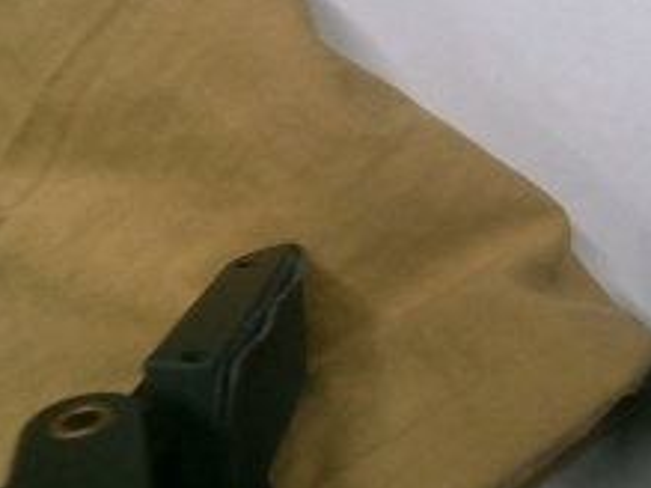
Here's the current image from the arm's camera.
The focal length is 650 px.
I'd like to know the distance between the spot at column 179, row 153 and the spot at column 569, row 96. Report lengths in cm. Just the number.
7.7

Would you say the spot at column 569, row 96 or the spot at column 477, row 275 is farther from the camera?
spot at column 569, row 96

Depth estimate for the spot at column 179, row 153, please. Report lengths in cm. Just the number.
12.6

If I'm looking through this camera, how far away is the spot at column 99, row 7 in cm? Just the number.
14.4

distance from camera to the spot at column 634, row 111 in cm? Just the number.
12.0

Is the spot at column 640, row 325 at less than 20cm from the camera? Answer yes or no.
yes

